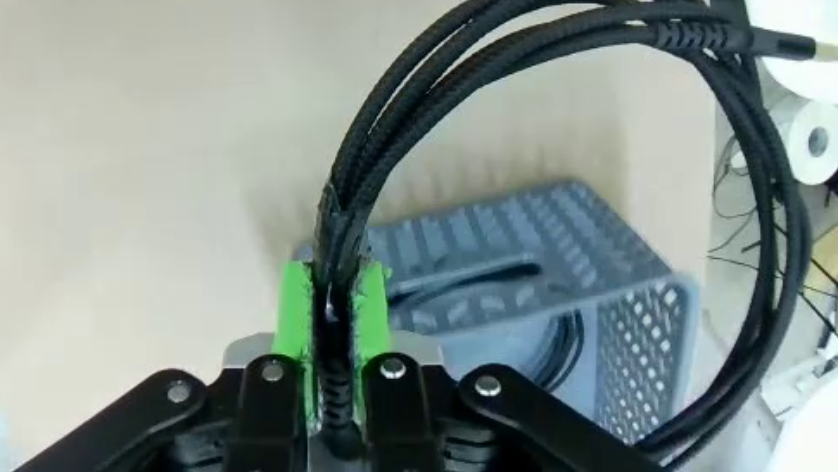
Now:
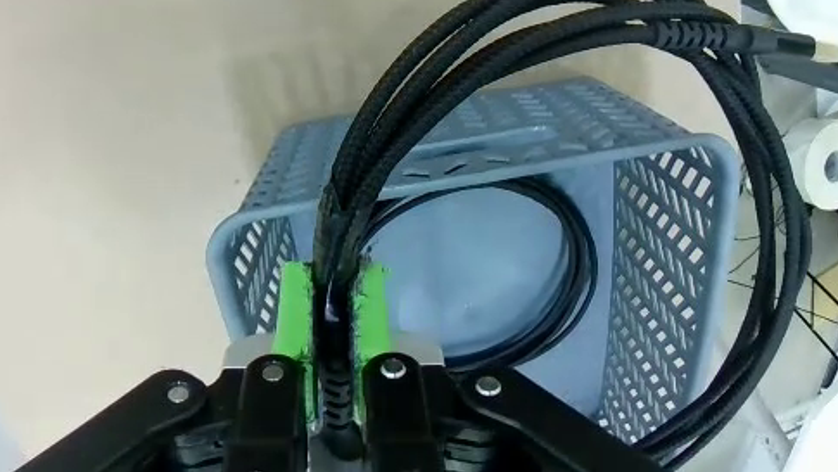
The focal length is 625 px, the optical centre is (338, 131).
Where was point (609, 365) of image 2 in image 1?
[599, 402]
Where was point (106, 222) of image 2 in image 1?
[143, 326]
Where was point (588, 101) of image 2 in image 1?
[571, 214]
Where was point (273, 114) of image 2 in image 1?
[289, 233]
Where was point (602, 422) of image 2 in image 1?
hidden
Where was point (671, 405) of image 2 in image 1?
hidden
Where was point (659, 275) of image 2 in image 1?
[636, 349]
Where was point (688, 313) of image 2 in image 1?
[661, 387]
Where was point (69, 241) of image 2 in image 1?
[111, 342]
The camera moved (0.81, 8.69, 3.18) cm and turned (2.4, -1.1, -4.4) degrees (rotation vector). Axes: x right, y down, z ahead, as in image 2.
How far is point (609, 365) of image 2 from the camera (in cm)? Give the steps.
Same point in image 1: (599, 402)
Lens distortion: too large to triangulate
Depth ≈ 40.2 cm
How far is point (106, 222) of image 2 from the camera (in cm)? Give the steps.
Same point in image 1: (143, 326)
Lens distortion: too large to triangulate
Depth ≈ 38.0 cm
